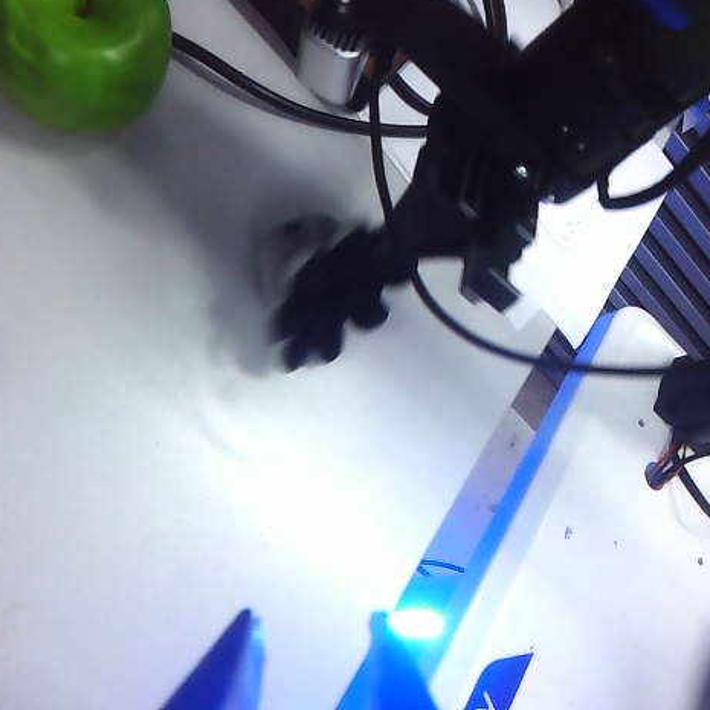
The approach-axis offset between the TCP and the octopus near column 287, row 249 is twenty-nine centimetres.
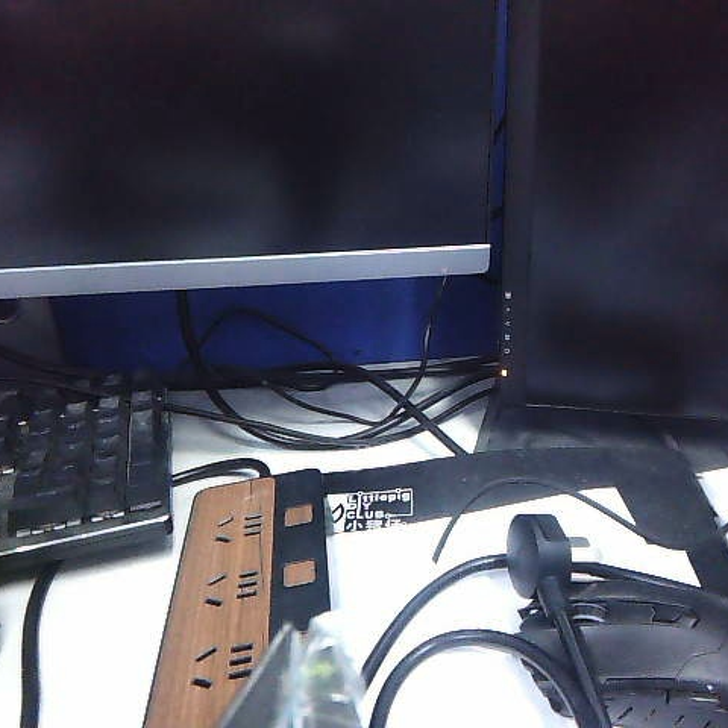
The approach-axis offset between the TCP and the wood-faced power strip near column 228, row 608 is thirteen centimetres.
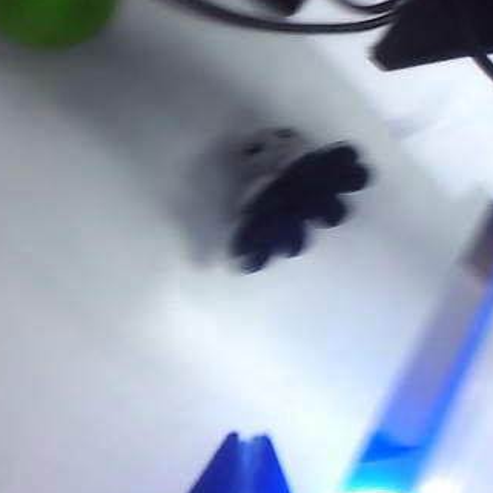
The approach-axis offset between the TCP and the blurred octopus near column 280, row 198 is twenty-six centimetres.
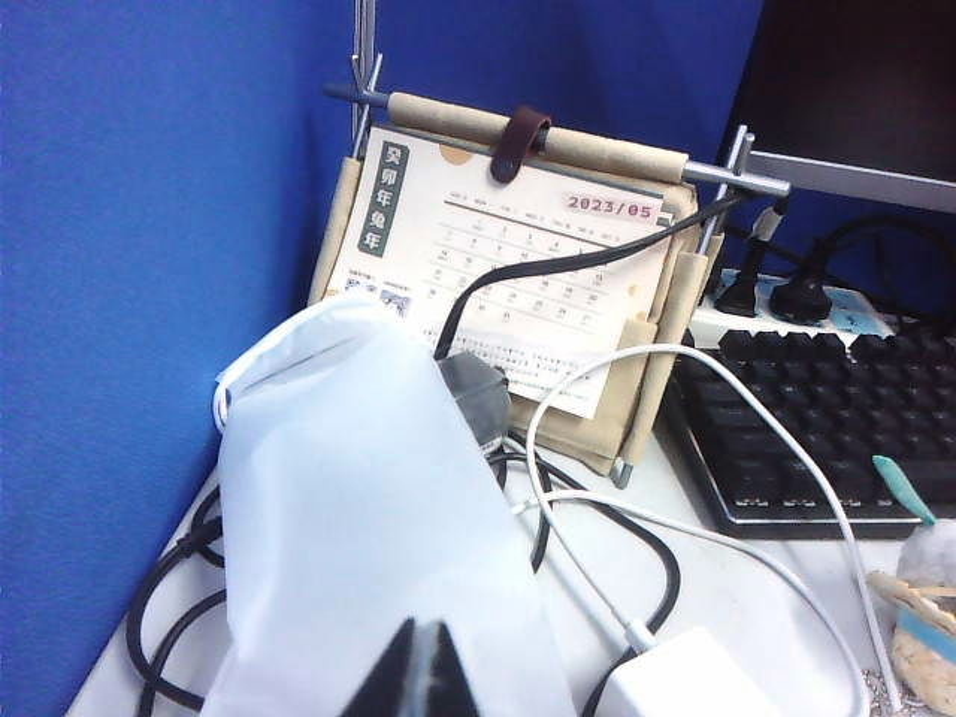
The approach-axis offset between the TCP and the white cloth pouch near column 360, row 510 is eleven centimetres.
